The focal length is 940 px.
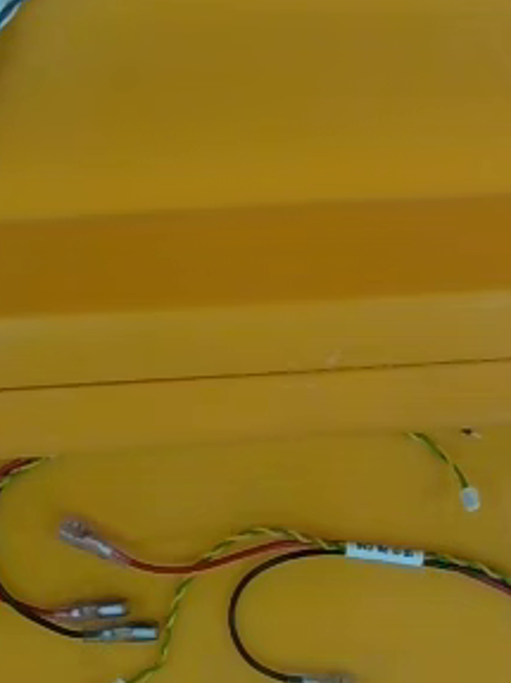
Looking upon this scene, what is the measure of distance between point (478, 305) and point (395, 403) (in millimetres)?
27

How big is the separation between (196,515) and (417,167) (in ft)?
0.39

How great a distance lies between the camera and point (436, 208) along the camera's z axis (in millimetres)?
239

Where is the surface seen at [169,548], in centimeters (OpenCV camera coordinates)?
(-2.5, 6.1, 28.2)

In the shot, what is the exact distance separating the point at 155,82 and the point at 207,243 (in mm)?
46

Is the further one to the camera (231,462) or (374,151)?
(231,462)

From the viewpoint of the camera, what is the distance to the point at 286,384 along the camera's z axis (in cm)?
19.6

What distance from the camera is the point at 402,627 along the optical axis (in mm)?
295

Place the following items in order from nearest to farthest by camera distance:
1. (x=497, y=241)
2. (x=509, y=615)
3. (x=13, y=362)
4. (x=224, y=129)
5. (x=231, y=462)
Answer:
1. (x=13, y=362)
2. (x=497, y=241)
3. (x=224, y=129)
4. (x=231, y=462)
5. (x=509, y=615)

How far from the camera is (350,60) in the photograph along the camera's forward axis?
0.23 m

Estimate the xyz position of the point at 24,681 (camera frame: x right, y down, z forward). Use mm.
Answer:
(-71, 105, 297)

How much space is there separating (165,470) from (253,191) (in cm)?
8.5

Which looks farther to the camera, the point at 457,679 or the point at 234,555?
the point at 457,679

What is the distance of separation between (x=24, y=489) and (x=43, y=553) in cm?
2.2

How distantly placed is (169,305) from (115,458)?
9.5 centimetres

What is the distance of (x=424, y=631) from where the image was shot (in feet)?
0.97

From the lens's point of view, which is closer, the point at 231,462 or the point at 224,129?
the point at 224,129

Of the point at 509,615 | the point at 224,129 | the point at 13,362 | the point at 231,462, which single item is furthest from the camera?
the point at 509,615

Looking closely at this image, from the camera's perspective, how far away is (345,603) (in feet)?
0.96

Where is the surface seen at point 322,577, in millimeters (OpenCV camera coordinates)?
(20, 70, 288)

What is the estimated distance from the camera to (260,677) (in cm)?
30.0

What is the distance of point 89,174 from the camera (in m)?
0.24

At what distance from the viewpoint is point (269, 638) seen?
295mm
